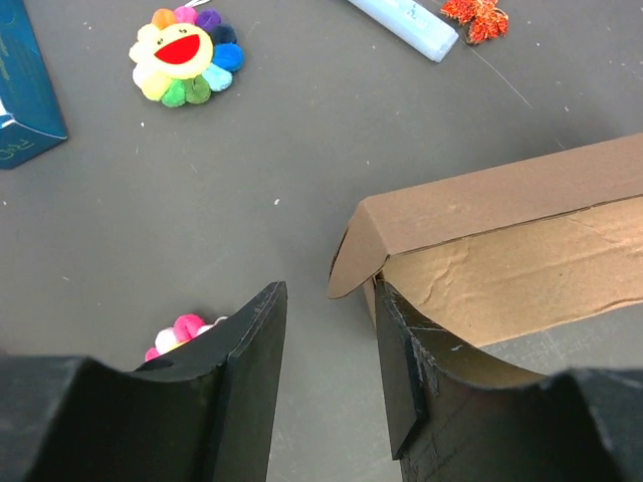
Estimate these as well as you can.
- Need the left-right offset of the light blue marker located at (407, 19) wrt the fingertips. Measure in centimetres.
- Right by 4.9 cm
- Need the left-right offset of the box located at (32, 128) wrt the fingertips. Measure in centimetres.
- Left by 17.8 cm
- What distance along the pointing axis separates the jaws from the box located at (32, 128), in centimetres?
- Roughly 11.9 cm
